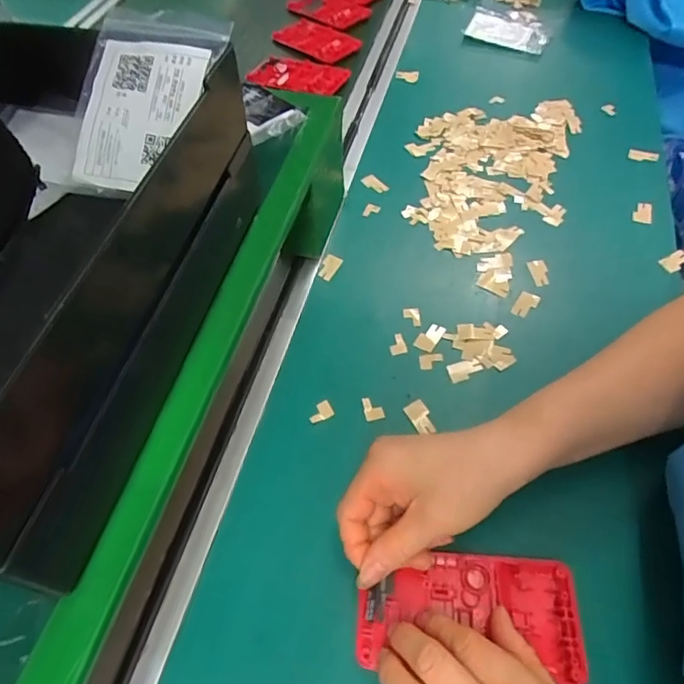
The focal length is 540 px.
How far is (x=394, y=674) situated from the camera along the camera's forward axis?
0.926 feet

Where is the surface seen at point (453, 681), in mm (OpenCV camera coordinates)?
(52, 157, 262)

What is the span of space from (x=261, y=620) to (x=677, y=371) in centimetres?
44.8

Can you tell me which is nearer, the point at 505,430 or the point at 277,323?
the point at 505,430

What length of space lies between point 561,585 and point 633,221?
0.337m

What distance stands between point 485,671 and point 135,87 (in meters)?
0.336

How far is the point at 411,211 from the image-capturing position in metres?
0.499

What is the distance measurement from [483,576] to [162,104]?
12.61 inches

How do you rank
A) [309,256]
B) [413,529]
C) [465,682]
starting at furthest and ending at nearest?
1. [309,256]
2. [413,529]
3. [465,682]

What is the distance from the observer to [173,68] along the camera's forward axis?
0.268 meters

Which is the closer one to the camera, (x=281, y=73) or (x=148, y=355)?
(x=148, y=355)

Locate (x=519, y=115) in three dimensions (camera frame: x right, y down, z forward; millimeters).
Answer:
(195, -249, 577)

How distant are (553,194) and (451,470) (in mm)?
330

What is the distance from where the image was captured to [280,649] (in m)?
0.549

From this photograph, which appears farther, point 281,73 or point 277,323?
point 281,73

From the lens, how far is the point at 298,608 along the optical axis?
0.569m

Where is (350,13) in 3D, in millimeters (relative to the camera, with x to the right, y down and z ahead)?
(12, -461, 723)

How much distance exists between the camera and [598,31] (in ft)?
2.180

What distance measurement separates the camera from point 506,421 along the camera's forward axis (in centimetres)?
31.8

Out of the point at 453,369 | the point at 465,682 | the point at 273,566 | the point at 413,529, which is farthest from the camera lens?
the point at 273,566

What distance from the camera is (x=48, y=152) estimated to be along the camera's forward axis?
11.43 inches

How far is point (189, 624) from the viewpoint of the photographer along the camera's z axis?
53.2cm

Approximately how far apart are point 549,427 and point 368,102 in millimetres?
434
